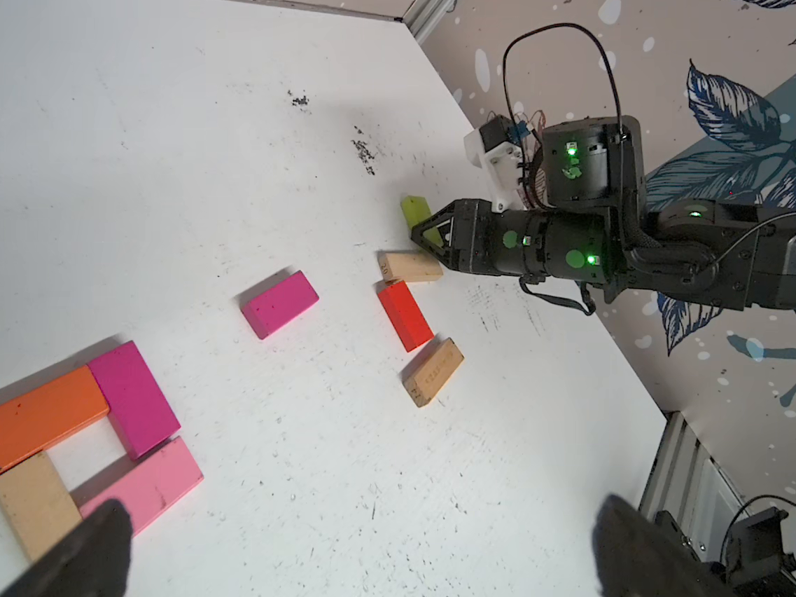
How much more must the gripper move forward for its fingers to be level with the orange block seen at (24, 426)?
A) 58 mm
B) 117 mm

B

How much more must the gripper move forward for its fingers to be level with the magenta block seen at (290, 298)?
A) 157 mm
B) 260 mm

B

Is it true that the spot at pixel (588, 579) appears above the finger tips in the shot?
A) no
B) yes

A

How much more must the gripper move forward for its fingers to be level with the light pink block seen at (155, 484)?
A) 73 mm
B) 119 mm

B

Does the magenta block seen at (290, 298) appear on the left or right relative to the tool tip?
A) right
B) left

B

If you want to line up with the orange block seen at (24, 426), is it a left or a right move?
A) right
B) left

B

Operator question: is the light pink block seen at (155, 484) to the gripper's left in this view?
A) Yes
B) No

A

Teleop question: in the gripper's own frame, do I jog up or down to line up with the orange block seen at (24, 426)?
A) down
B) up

A

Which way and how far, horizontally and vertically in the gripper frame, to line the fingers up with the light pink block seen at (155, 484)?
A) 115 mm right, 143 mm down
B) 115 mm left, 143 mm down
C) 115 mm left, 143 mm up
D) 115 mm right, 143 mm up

B

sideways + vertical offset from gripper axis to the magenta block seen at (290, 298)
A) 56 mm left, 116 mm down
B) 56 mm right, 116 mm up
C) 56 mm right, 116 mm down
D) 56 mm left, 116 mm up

A

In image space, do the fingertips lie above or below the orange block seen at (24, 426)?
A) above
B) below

B

